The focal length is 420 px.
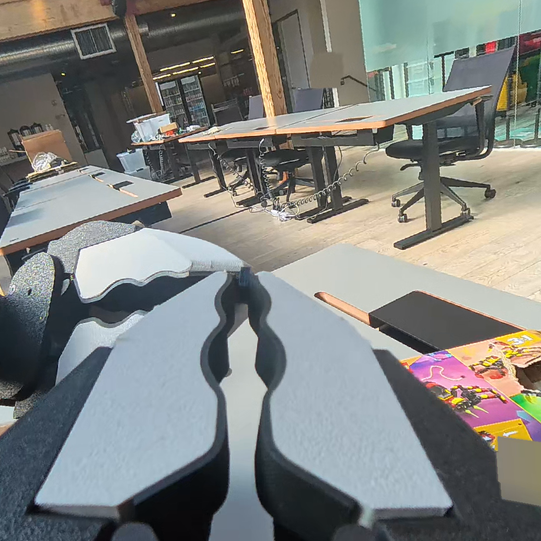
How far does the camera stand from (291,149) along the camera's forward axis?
423.6 centimetres

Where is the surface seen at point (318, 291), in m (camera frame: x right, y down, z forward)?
(0.078, 0.041, 0.726)

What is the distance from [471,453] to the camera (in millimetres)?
72

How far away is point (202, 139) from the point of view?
4.48 metres

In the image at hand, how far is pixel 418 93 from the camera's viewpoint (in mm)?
5007

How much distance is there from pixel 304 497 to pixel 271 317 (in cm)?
4.7

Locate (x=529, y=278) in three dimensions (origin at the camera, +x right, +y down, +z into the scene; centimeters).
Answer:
(115.9, 5.0, 198.6)

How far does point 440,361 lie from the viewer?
0.42m

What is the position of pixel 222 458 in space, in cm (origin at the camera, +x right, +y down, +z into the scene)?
(-0.9, 3.3, 7.0)

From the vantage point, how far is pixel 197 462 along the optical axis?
0.07 metres

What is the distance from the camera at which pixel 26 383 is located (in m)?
0.17

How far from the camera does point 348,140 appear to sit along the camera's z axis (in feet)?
8.69

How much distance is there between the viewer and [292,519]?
7.0cm
